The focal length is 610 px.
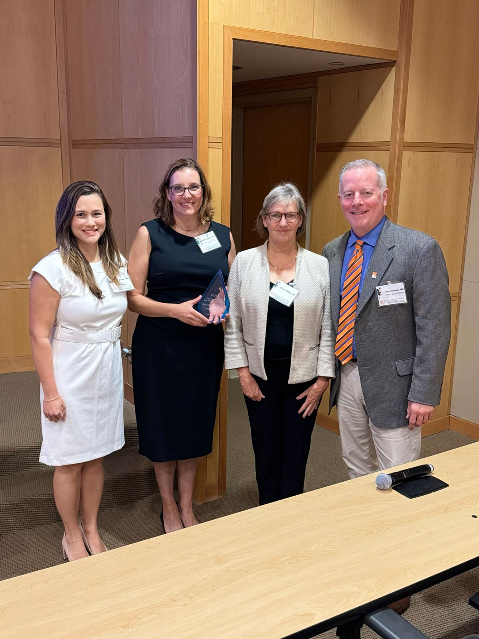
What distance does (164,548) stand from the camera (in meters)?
1.66

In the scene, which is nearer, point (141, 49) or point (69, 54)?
point (141, 49)

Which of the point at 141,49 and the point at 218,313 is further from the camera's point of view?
the point at 141,49

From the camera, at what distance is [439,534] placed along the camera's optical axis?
175 centimetres

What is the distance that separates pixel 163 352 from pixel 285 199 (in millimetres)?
909

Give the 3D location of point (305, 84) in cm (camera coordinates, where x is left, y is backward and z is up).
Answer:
(-48, -443, 170)

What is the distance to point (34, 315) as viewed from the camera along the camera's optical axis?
244cm

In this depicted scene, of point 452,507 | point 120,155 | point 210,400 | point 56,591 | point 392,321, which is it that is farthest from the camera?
point 120,155

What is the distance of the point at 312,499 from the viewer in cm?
193

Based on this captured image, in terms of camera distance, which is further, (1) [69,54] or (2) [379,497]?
(1) [69,54]

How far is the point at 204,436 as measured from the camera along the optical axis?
3.06 meters

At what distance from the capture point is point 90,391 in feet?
8.56

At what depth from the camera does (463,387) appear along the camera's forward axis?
448 centimetres

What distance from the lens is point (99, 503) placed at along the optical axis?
2.87 meters

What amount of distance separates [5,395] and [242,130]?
123 inches

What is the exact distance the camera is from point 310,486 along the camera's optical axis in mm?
3715

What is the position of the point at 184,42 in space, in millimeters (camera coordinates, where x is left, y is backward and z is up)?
(272, -2996, 1361)

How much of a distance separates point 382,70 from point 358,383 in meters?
2.20

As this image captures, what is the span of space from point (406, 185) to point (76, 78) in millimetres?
2324

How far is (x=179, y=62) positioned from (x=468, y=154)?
7.11 ft

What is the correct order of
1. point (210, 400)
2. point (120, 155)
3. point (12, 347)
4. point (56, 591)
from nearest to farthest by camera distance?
point (56, 591) < point (210, 400) < point (120, 155) < point (12, 347)

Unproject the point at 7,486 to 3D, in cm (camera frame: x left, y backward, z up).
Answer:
(124, -326, -89)

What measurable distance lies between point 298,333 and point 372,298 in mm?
353
